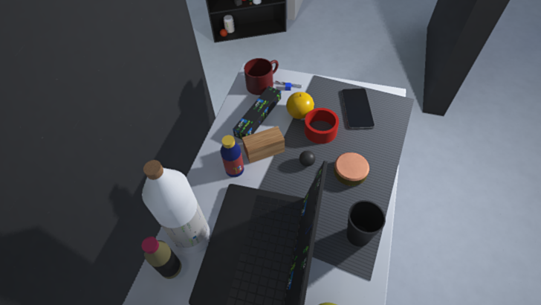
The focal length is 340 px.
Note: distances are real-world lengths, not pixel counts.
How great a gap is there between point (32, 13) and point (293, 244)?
0.69 meters

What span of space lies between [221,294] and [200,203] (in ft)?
0.76

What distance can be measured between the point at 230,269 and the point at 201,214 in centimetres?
14.1

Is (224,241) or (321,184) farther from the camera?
(224,241)

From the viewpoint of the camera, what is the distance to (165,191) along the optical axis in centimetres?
59.3

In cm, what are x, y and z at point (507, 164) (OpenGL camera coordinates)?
(128.4, -6.4, -192.5)

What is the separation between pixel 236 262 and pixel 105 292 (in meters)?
0.47

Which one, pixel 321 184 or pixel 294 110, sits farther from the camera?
pixel 294 110

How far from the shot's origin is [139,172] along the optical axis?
1.00 m

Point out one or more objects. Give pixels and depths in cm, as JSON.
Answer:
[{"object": "box", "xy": [257, 113], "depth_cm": 99.2}, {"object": "can", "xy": [351, 169], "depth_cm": 87.3}, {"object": "ball", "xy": [307, 158], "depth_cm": 89.0}]

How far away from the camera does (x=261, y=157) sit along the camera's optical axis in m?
0.93

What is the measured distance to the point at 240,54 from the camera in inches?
99.89

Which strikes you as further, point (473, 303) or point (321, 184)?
point (473, 303)

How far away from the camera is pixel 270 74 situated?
1032 millimetres

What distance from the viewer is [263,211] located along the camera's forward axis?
2.752 ft

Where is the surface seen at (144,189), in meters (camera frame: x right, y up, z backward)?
(-0.229, -0.067, -0.610)

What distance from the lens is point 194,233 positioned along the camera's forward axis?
727 millimetres

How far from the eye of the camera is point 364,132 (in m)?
0.98
